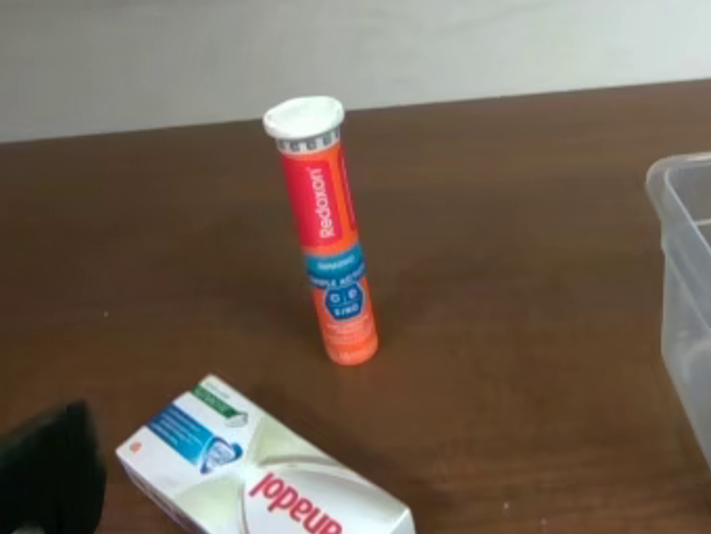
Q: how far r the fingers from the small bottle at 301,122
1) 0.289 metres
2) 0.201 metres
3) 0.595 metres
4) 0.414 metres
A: 2)
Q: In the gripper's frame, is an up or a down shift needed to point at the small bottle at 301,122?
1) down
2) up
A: 1)
